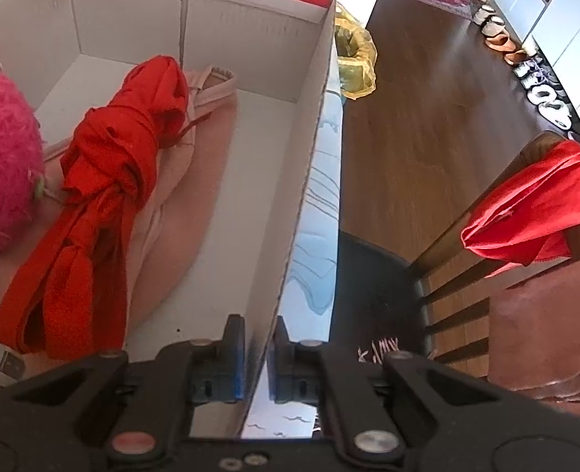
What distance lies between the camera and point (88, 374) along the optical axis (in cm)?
7.2

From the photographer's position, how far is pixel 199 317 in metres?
0.23

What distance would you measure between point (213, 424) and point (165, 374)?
0.14m

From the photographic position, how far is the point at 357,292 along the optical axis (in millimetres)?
658

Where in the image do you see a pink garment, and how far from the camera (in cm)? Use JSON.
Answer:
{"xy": [177, 204], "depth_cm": 25.0}

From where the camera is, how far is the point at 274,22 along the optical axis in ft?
0.85

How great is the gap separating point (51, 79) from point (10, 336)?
0.23m

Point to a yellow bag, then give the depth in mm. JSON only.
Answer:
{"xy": [353, 54], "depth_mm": 1211}

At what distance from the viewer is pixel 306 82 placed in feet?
0.96

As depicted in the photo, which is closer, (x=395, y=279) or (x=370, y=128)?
(x=395, y=279)

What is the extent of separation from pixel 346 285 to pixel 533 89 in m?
1.88

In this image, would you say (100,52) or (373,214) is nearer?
(100,52)

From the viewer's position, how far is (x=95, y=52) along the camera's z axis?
301mm

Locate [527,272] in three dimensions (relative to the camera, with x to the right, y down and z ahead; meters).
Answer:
(0.312, 0.048, 0.475)

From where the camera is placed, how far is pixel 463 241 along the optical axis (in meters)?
0.49

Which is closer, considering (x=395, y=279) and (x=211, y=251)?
(x=211, y=251)

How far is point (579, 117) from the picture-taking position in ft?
5.27

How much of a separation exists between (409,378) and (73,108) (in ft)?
1.00

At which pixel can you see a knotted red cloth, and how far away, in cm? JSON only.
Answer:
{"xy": [111, 181], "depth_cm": 17.1}

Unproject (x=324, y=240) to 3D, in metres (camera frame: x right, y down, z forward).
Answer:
(0.023, 0.003, 0.278)
